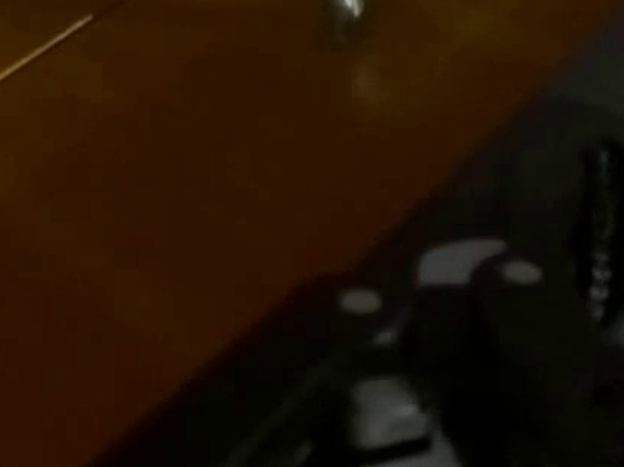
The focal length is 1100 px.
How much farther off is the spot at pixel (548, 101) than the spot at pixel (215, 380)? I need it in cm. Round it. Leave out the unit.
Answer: 11
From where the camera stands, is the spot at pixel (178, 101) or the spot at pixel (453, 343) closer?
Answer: spot at pixel (453, 343)
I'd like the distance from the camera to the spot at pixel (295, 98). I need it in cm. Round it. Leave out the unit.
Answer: 26
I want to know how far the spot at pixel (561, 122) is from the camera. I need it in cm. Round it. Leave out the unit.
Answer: 22
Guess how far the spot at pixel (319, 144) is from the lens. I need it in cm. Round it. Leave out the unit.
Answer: 25
